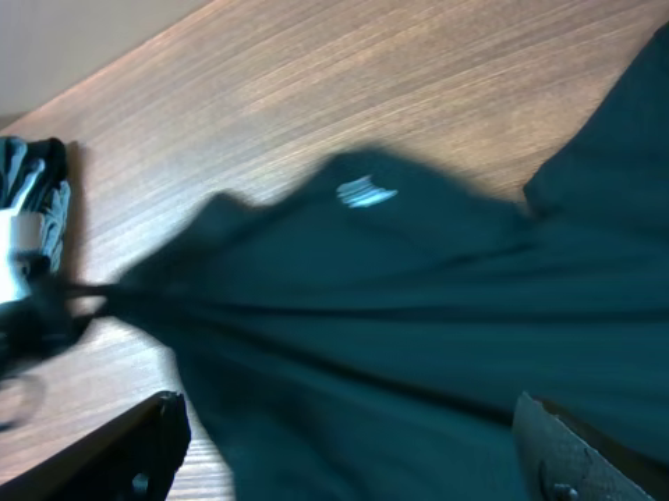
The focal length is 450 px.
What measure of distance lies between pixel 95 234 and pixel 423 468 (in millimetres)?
471

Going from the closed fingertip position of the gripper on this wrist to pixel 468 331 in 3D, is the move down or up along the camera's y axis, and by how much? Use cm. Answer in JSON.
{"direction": "down", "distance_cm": 3.1}

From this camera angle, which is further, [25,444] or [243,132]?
[25,444]

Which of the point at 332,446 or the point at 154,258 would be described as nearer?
the point at 332,446

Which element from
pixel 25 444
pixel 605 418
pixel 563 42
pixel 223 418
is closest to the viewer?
pixel 605 418

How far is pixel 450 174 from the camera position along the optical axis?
0.390 metres

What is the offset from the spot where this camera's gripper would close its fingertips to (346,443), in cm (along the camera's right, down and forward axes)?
(0.8, 13.2, 29.4)

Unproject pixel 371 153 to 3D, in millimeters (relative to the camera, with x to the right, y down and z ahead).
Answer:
(35, -91, 426)

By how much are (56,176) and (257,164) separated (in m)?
0.303

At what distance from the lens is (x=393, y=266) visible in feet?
1.301

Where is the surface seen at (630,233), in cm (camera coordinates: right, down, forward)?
(21.8, -1.3, 32.3)

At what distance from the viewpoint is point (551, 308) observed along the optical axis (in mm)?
337

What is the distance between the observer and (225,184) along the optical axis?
49.8 centimetres

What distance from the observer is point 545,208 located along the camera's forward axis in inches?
13.83

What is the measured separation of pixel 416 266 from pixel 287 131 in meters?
0.201

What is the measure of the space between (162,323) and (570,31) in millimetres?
482

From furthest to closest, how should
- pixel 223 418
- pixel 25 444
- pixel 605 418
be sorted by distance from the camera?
pixel 25 444 → pixel 223 418 → pixel 605 418

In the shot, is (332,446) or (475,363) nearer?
(475,363)

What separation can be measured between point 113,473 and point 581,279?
13.44 inches

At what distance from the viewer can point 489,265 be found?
1.188ft

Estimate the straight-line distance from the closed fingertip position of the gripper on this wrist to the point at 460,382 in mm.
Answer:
288

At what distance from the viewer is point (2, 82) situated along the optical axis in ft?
2.007

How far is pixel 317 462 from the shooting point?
398mm

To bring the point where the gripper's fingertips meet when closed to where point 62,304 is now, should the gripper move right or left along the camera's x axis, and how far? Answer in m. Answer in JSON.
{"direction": "left", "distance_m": 0.217}

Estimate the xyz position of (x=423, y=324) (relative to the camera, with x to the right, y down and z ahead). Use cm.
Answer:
(7.5, 6.2, 37.7)

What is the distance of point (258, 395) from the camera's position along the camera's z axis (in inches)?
17.04

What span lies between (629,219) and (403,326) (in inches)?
7.52
